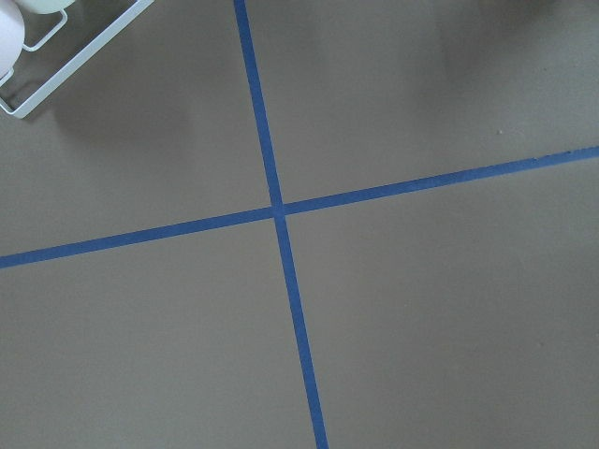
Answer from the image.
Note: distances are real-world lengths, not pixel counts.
Find the distance between pixel 428,210 and pixel 237,282.
Answer:
I get 18.0 centimetres.
distance camera pixel 532,97
Answer:
The camera is 38.8 centimetres from pixel 532,97.
Estimate how far from the lens pixel 428,210 is.
Answer:
38.6 centimetres.
Estimate, in the real 3D scene, the distance from pixel 151,358 to pixel 430,161.
Answer:
approx 30.0 centimetres
Distance, pixel 469,112 to pixel 445,189?
Answer:
I'd say 7.2 centimetres.
What's the depth of pixel 151,358 in this frame?
Answer:
I'd estimate 37.9 centimetres.
